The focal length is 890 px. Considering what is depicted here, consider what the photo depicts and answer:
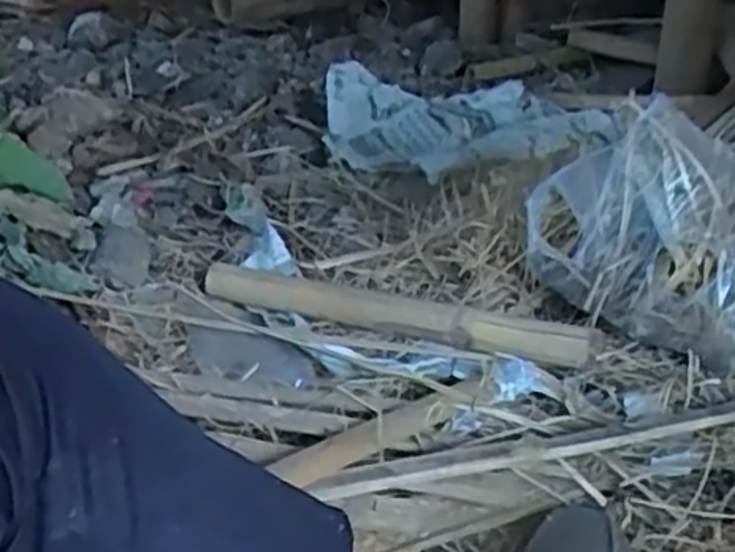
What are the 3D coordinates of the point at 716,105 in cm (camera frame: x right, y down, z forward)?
(58.1, -28.3, 146.0)

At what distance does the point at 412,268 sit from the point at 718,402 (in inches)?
16.24

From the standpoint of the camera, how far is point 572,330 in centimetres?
88.9

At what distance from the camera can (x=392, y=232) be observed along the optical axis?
3.832 feet

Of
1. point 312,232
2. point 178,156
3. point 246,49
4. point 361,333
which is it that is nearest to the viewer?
point 361,333

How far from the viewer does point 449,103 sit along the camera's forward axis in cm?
154.8

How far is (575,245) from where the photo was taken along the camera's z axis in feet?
3.017

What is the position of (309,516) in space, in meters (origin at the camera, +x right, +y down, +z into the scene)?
(-0.034, 0.143, 0.532)

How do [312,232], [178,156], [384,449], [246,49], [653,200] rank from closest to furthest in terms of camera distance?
[384,449]
[653,200]
[312,232]
[178,156]
[246,49]

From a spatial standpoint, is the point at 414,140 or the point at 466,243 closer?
the point at 466,243

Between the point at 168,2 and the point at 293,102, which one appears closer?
the point at 293,102

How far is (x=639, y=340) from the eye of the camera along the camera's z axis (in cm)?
92.4

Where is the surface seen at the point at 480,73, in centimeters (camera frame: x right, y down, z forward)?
(22.2, -39.5, 173.2)

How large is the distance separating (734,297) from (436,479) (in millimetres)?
342

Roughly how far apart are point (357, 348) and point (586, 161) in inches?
12.17

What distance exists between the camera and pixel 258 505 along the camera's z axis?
0.507m

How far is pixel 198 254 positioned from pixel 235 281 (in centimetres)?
11.9

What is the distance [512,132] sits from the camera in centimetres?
142.6

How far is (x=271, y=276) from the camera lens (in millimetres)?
1050

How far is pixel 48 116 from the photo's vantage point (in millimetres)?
1422

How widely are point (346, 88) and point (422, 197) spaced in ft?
1.010

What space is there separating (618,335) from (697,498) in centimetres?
22.1

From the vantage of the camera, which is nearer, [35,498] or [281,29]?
[35,498]
